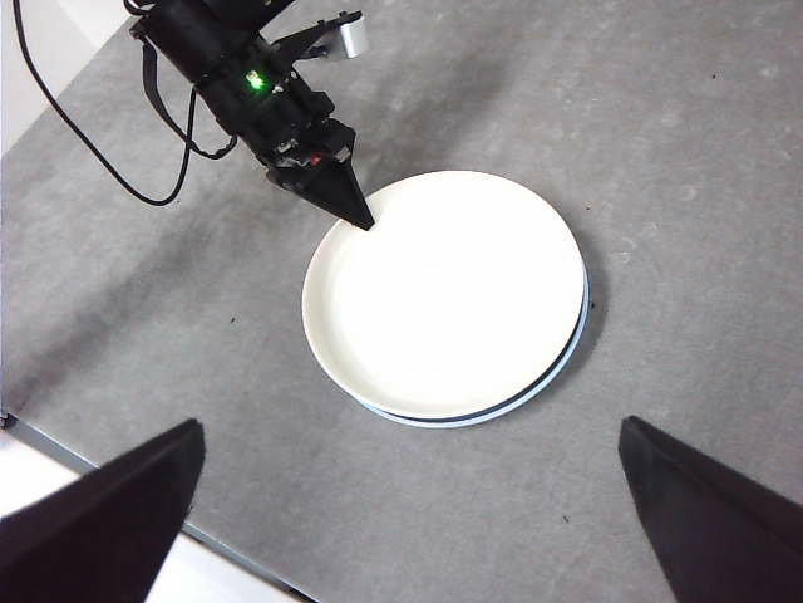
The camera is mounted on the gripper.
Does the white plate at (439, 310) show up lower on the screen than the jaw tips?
No.
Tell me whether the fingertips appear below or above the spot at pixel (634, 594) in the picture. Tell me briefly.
The fingertips appear above the spot at pixel (634, 594) in the picture.
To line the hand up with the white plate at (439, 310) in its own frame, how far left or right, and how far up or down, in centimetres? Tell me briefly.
The gripper should go 2.1 centimetres right and 9.3 centimetres down.
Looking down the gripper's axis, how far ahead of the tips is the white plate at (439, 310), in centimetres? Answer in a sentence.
The white plate at (439, 310) lies ahead of the gripper tips, along the gripper axis, by 29.7 centimetres.
